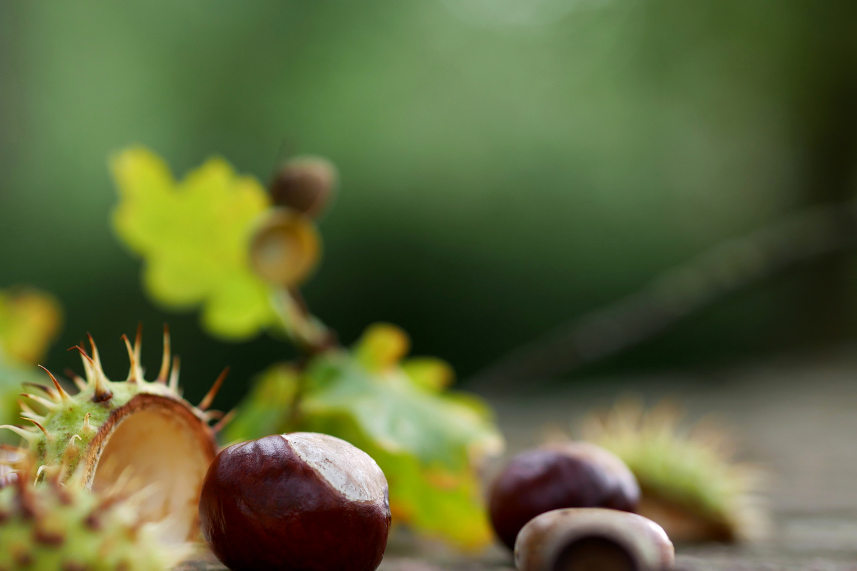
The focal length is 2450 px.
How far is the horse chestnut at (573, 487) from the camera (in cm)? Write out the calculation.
Endpoints: (488, 514), (629, 469)
Actual size ~ 2.9 cm
Apparent size = sqrt((629 - 488)**2 + (514 - 469)**2) = 148 px
Depth = focal length * actual size / apparent size = 2450 * 2.9 / 148 = 48.0 cm
